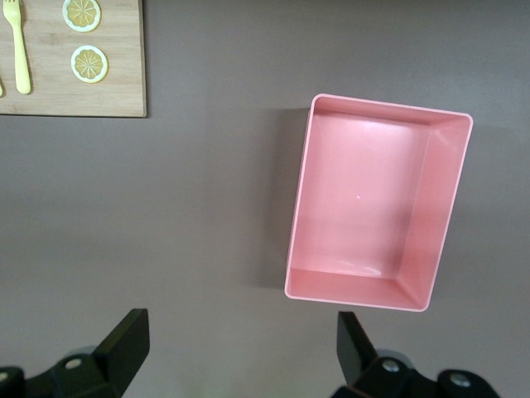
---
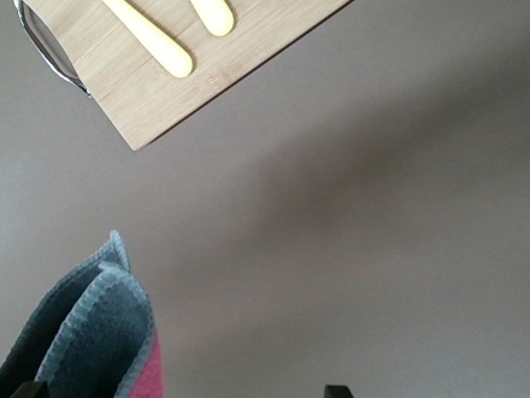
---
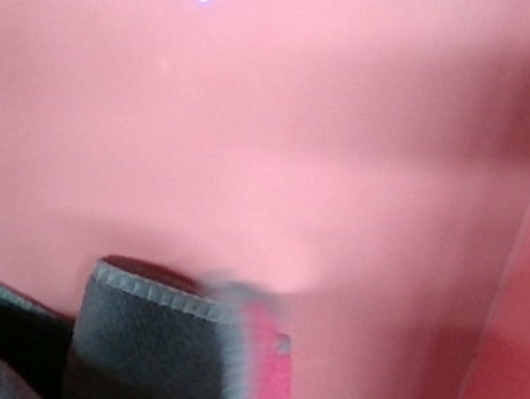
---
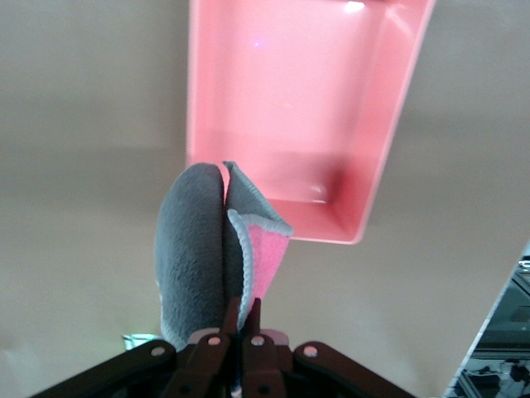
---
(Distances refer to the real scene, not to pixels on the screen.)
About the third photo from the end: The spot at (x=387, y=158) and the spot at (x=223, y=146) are 137 mm apart.
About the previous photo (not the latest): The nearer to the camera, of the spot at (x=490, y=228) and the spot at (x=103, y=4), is the spot at (x=103, y=4).
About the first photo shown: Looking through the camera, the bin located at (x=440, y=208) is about 514 mm away.
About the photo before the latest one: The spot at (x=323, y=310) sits 217 mm from the camera.
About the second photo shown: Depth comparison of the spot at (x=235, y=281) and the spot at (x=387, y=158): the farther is the spot at (x=235, y=281).
